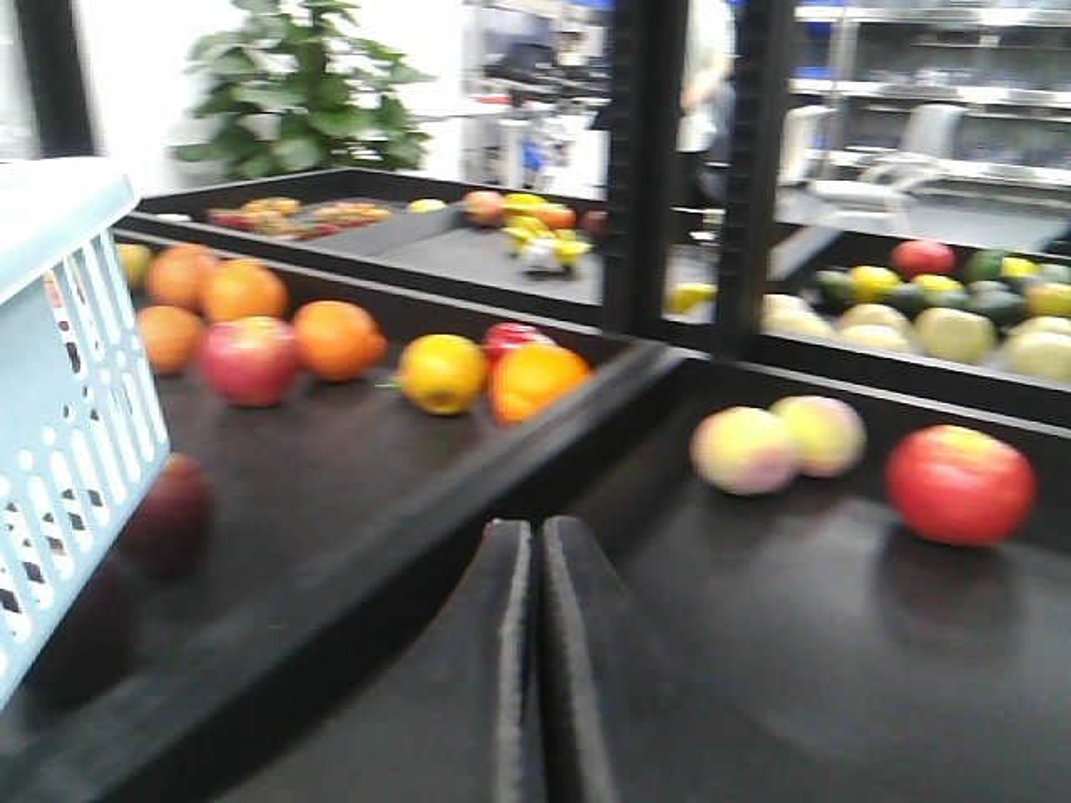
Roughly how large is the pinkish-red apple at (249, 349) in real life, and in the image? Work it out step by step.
True span ~ 9.0 cm
Endpoints: (249, 318), (249, 405)
Span in pixels = 405 - 318 = 87 px
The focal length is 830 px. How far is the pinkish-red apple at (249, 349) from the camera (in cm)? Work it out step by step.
Distance from the camera = focal length * true span / span in pixels = 830 * 9.0 / 87 = 85.9 cm
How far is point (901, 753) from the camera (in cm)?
46.5
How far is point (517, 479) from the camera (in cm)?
60.1
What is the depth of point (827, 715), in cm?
49.0
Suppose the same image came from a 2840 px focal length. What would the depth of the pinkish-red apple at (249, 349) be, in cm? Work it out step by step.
Distance from the camera = focal length * true span / span in pixels = 2840 * 9.0 / 87 = 293.8 cm
